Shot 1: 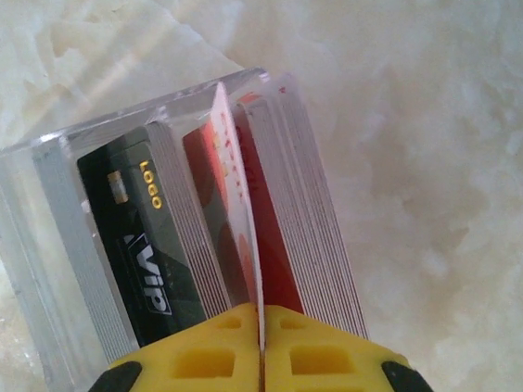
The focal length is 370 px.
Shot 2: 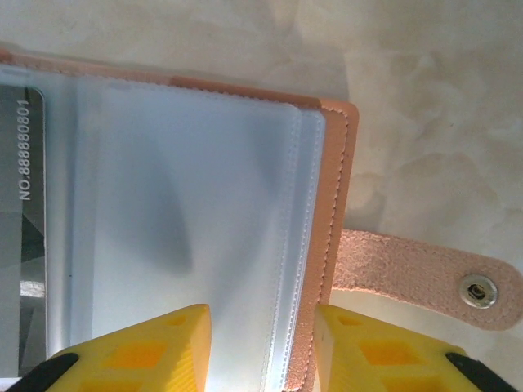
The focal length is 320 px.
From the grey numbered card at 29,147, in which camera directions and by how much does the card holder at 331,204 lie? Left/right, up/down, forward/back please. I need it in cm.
8.7 right / 1.6 down / 1.3 forward
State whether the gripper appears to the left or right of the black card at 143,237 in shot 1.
right
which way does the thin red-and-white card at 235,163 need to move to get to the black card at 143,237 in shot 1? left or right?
left
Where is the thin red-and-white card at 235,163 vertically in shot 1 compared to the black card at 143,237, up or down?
up
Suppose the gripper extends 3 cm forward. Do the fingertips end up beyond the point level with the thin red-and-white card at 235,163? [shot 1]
Yes.
